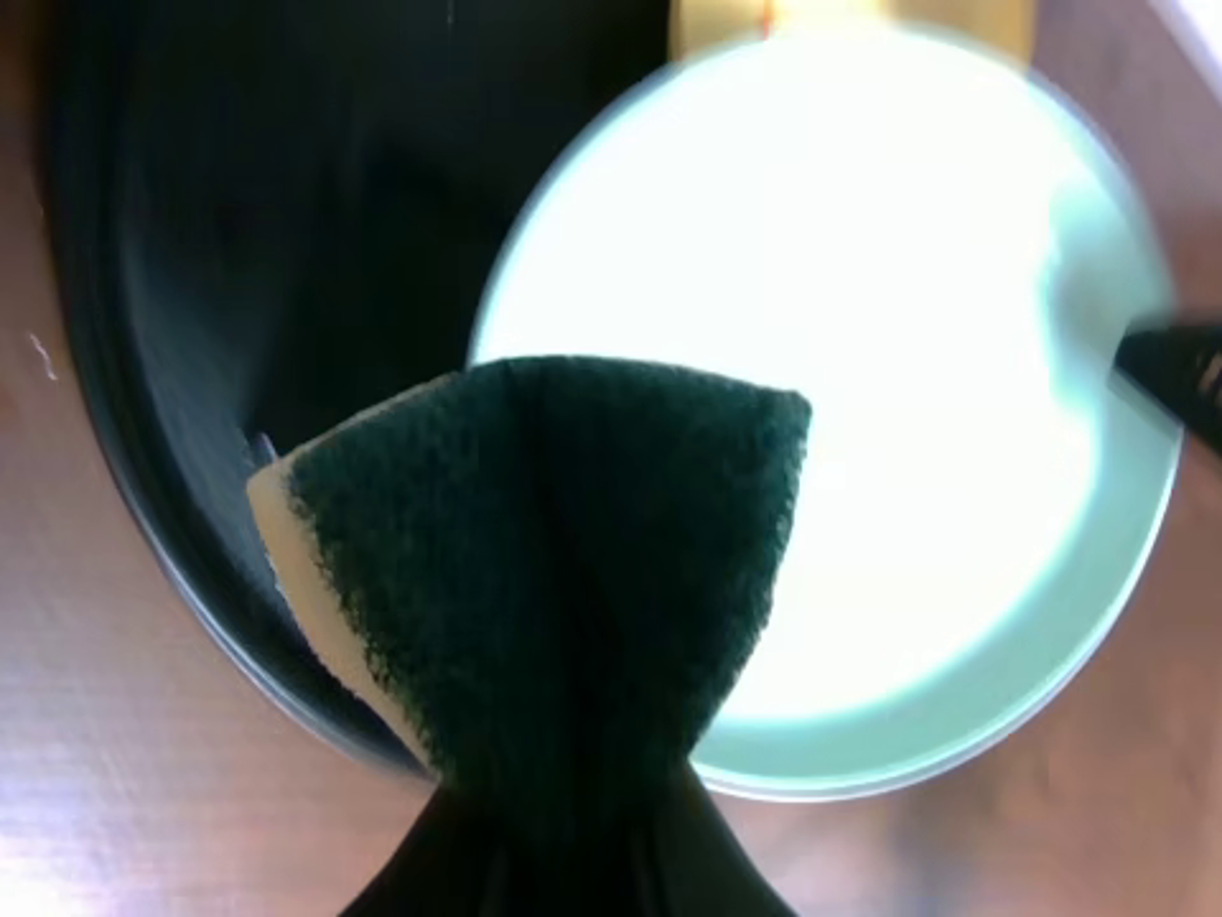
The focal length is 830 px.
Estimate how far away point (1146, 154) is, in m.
0.566
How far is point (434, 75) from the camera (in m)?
0.238
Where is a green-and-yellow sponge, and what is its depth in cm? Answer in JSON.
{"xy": [561, 551], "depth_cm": 7.5}
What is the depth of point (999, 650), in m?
0.233
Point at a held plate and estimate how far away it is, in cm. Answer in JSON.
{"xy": [894, 383], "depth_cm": 21.9}
